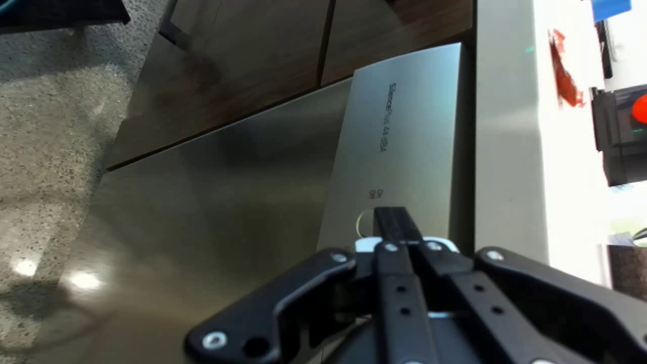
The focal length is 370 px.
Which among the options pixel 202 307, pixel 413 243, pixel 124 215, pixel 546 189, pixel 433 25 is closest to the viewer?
pixel 413 243

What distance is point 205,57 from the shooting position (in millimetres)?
594

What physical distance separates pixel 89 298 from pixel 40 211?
250 mm

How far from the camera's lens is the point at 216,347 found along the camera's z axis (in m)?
0.084

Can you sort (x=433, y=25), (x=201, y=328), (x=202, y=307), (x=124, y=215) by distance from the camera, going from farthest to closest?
(x=124, y=215) → (x=202, y=307) → (x=433, y=25) → (x=201, y=328)

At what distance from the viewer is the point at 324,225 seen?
26.1 cm

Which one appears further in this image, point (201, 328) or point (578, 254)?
point (578, 254)

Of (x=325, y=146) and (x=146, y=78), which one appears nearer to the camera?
(x=325, y=146)

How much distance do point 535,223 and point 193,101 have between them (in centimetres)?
50.0

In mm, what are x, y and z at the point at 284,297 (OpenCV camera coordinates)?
(-11, 30, 100)

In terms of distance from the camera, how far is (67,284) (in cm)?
68.0

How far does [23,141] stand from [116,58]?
0.879 ft

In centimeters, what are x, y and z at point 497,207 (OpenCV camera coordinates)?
(9.9, 1.3, 21.4)

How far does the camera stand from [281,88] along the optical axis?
1.351ft

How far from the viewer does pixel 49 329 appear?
663 mm

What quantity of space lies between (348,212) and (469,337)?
167 millimetres

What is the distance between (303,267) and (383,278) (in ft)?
0.086

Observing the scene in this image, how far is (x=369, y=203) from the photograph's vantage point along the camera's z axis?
0.248m

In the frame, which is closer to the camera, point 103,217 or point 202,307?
point 202,307

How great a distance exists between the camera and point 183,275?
1.386ft

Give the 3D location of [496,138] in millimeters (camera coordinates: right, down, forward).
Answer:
(105, -28, 229)

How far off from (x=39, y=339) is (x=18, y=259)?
0.152 m

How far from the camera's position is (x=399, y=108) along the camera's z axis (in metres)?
0.271
